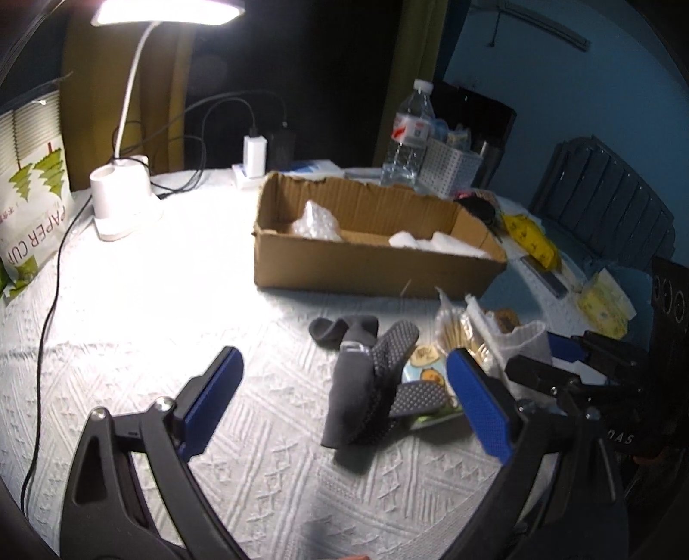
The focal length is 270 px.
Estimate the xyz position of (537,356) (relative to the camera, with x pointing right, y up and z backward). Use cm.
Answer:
(13.4, -5.4, -13.9)

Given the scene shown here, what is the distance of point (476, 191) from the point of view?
0.496m

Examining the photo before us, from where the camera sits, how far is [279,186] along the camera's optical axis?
288 mm

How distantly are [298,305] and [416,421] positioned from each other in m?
0.141

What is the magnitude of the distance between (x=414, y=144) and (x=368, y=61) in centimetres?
68.2

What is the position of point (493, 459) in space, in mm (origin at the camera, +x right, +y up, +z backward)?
(123, -147, -150)

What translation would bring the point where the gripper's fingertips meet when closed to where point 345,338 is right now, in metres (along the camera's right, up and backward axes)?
(0.002, -0.008, -0.054)

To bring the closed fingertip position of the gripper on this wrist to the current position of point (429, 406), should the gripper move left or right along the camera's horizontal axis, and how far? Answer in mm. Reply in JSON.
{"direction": "right", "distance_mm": 57}

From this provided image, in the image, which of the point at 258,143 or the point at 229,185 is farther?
the point at 229,185

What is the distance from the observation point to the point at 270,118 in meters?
0.729

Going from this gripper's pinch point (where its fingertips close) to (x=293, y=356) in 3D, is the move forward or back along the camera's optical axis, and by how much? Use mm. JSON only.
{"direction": "forward", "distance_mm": 66}

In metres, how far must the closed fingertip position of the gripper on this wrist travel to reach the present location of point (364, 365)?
0.037

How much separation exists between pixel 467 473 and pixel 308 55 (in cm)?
102.2

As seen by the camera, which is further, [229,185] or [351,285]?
[229,185]

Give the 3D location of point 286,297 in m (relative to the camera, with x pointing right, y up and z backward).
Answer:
(-0.051, -0.017, -0.238)

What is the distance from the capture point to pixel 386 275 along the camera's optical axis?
0.241 m

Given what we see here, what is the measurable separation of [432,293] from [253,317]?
0.600 ft

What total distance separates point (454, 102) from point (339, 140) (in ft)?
3.702

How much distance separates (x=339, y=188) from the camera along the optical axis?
0.302 metres

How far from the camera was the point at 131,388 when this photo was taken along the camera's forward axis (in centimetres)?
13.3

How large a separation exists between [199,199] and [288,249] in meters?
0.232

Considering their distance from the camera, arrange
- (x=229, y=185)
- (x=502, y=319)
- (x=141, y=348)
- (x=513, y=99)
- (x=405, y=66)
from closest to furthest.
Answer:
(x=141, y=348), (x=502, y=319), (x=229, y=185), (x=405, y=66), (x=513, y=99)

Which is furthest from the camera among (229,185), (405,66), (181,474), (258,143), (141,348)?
(405,66)

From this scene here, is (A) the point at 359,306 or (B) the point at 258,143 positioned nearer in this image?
(A) the point at 359,306

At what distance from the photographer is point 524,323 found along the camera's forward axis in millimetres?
279

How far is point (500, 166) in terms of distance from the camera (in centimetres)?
168.8

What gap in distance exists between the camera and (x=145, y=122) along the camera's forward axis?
0.347 metres
